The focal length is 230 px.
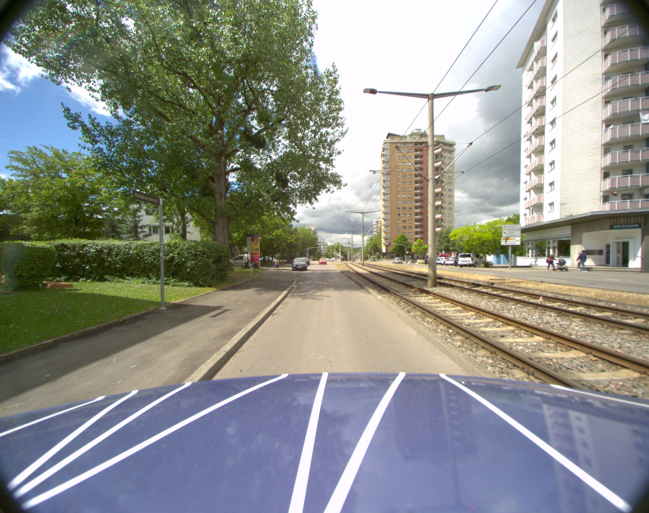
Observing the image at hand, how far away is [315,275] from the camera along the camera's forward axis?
19.9m

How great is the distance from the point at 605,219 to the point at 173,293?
31033 mm

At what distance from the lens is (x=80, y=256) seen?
9833 mm

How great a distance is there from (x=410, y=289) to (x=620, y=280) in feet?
50.8

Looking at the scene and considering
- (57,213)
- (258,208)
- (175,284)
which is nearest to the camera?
(175,284)

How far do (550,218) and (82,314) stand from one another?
4511 cm

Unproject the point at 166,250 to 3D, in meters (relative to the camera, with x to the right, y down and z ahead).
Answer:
(-6.62, -0.34, 9.47)

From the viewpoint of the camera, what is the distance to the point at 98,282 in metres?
9.91

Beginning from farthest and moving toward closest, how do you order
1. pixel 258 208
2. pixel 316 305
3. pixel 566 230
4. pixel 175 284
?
pixel 566 230 > pixel 258 208 > pixel 175 284 > pixel 316 305

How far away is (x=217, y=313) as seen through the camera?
6.36 m

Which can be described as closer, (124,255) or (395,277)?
(124,255)

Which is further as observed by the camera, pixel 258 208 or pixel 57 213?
pixel 57 213

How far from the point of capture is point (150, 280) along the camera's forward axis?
9.49m

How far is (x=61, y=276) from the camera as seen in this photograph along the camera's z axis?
10.1m

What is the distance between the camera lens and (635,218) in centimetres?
1797

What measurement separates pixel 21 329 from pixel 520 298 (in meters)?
14.6

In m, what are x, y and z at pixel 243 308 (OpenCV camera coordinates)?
(-2.55, 1.53, 7.06)

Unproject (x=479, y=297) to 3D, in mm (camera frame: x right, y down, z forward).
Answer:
(6343, 1599, 9375)

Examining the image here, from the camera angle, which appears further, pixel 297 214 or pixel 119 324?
pixel 297 214

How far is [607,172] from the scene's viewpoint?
26924 millimetres

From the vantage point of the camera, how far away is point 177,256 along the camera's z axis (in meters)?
9.83

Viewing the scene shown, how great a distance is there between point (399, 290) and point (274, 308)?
725cm

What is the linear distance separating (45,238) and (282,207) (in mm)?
21477
